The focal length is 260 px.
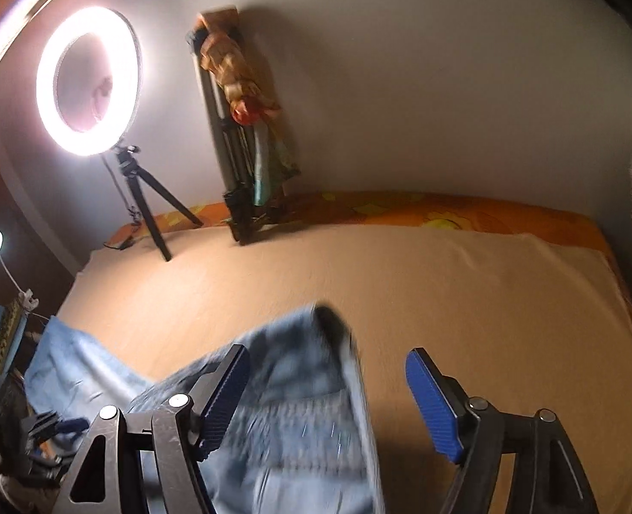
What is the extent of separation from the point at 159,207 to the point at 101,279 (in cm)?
21.4

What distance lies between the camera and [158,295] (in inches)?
13.35

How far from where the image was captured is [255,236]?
1.215 feet

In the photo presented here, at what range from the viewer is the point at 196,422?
0.061 meters

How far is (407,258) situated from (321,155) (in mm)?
189

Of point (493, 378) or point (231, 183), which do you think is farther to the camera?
point (231, 183)

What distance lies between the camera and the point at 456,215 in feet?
1.022

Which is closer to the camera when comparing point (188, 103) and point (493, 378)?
point (493, 378)

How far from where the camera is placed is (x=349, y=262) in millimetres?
296

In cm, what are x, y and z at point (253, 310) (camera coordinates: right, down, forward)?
(-6.8, 5.7, 28.0)

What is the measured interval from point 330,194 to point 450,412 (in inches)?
14.32

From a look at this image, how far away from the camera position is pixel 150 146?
0.401 metres

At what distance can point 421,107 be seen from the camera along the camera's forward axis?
263mm

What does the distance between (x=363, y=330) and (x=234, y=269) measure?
0.611 ft

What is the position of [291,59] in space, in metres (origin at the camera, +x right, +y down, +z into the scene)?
(-0.032, -0.243, 0.258)

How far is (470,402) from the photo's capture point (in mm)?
67

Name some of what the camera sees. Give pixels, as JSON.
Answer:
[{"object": "ring light", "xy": [90, 82]}]

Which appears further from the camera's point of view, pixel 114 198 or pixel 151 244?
pixel 114 198
